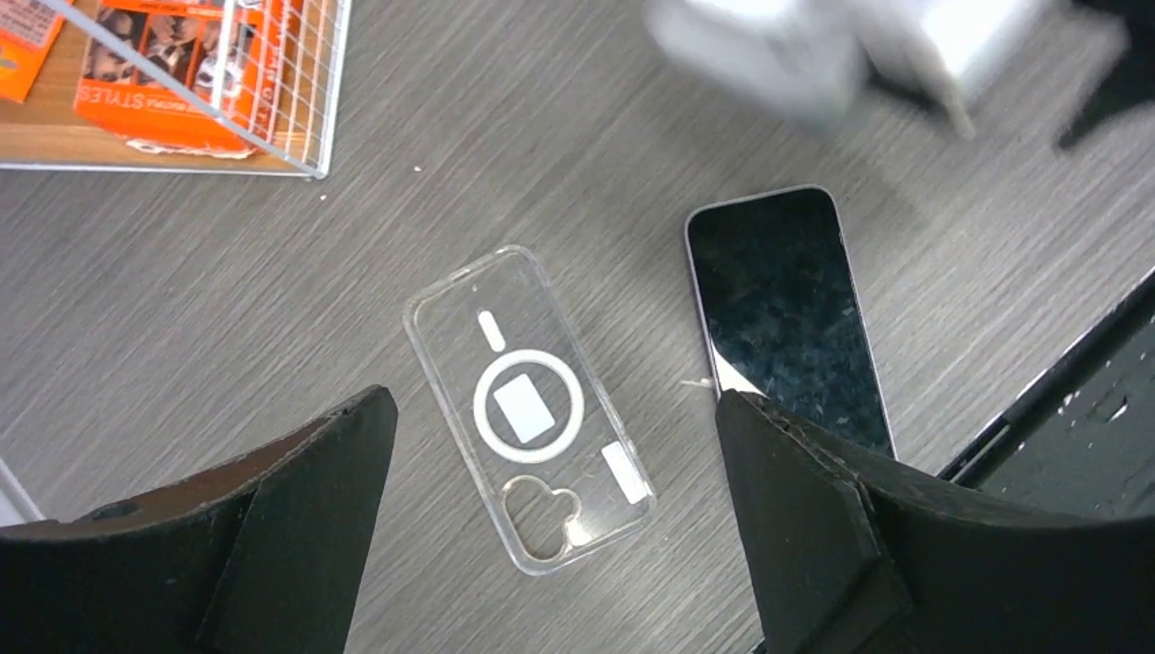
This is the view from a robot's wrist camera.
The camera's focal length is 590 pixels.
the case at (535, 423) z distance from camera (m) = 0.291
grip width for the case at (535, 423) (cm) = 7.7
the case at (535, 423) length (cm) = 15.2
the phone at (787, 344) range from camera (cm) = 27.1
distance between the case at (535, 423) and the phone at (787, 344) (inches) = 4.9
